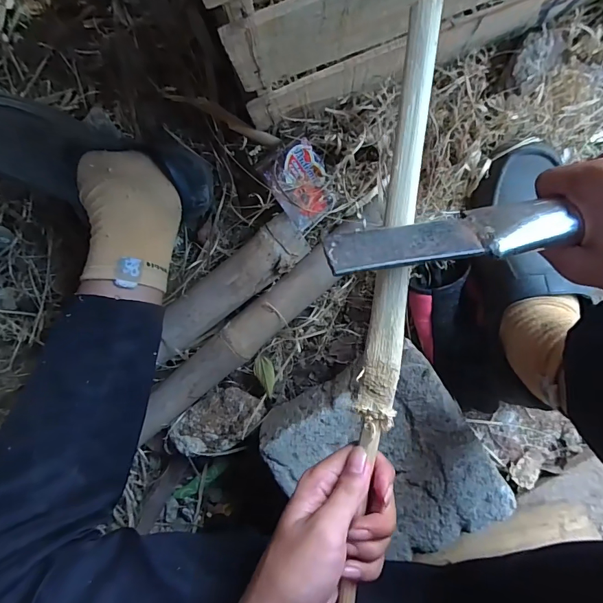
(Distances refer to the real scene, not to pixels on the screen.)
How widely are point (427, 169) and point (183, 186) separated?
0.861 ft

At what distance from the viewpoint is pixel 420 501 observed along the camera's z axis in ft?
1.33

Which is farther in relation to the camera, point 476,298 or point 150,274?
point 476,298

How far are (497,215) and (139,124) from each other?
1.394ft

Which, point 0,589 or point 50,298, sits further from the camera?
point 50,298

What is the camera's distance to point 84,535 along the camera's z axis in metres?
0.34

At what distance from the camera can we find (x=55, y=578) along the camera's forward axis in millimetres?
295

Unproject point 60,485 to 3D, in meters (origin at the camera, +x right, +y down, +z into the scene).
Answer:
(-0.209, 0.160, 0.326)

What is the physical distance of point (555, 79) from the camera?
1.375 feet

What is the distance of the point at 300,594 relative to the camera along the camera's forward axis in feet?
0.76

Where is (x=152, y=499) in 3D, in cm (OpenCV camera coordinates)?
(-19.5, 25.8, 49.7)

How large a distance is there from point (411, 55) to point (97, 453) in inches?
15.79

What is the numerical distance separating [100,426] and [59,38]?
450mm

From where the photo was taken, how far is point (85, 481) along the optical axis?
1.119 ft

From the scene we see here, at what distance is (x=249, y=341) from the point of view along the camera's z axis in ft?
1.48

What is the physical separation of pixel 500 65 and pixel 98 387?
1.663ft

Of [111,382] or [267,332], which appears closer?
[111,382]

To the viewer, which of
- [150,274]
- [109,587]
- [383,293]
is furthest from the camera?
[150,274]

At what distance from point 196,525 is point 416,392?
0.35 m

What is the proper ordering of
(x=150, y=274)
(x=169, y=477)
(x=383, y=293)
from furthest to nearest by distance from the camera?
(x=169, y=477) > (x=150, y=274) > (x=383, y=293)

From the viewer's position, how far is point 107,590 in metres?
0.30

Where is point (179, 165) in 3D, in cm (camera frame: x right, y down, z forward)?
(-13.0, -14.4, 41.5)

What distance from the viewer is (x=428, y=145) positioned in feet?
1.44
